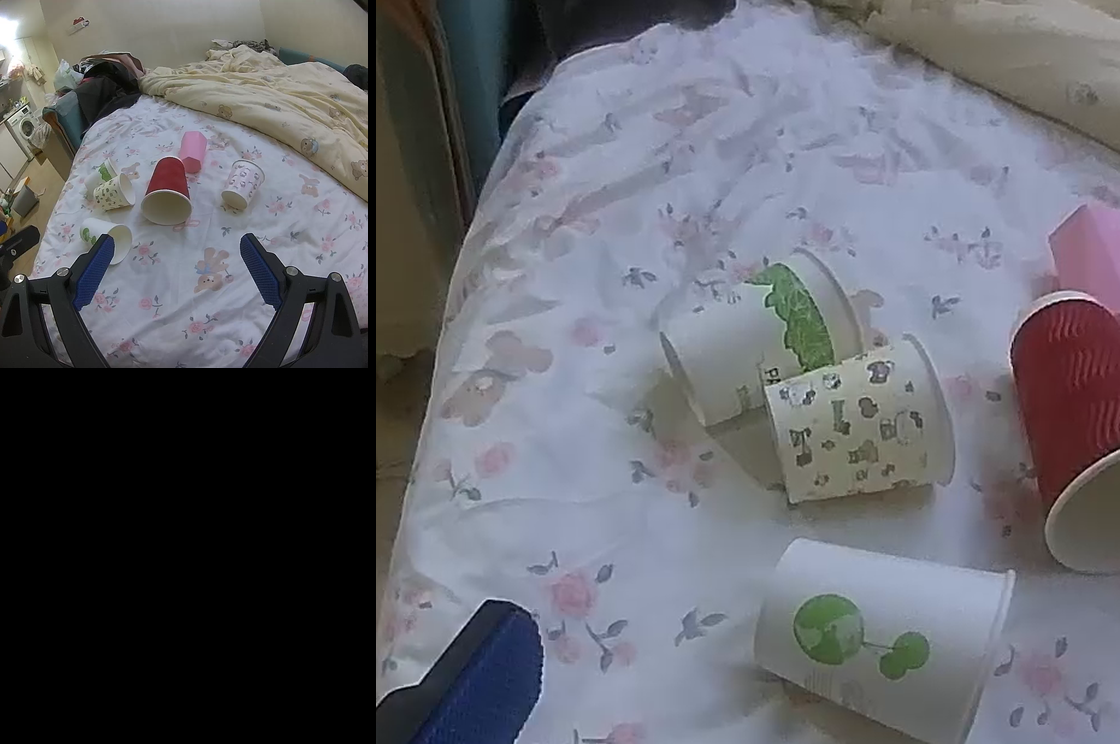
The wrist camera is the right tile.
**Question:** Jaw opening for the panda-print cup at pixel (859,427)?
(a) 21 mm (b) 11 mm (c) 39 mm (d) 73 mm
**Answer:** d

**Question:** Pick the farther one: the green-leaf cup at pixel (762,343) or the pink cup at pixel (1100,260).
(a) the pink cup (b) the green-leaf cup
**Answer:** a

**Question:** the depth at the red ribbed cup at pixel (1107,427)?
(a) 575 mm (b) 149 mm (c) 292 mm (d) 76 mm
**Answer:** c

